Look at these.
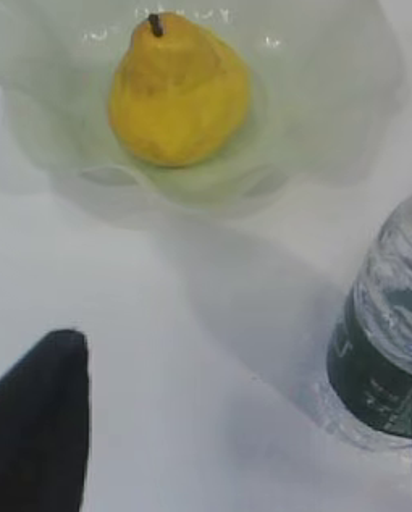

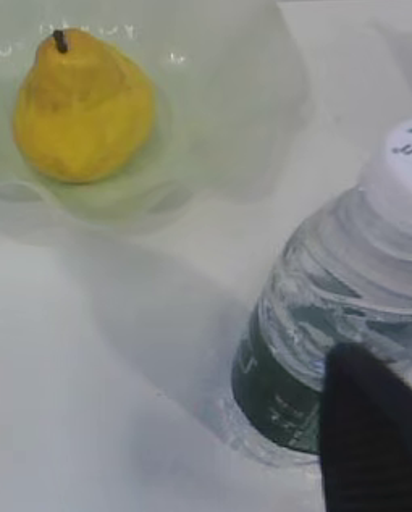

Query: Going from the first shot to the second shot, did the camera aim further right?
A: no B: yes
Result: B: yes
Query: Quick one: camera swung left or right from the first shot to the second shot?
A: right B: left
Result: A: right
